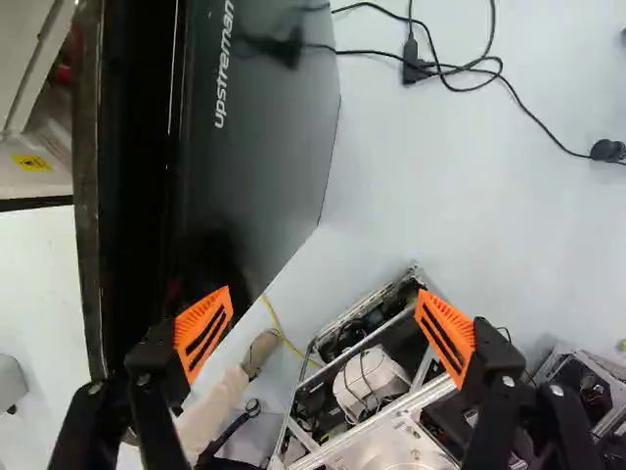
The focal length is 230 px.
Find the real distance, not the image one, between point 518,396 and point 323,369. Round it.
Estimated: 66 centimeters.
Report the depth value at point 518,396. Round it.
10 centimeters, roughly.
Tell me if point 227,298 is beyond 9.8 centimeters from the camera.
yes
What's the camera depth reading for point 384,80? Round it.
Close to 78 centimeters.
Out of point 318,268 and point 198,338, which one is the farther away?
Looks like point 318,268.
